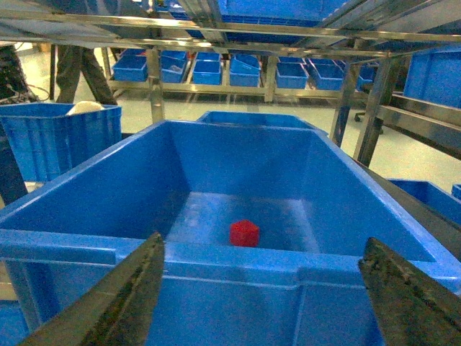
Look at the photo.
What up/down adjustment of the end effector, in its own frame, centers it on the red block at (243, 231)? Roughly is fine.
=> Down by 9 in.
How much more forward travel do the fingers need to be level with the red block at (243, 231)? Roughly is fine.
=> 11 in.
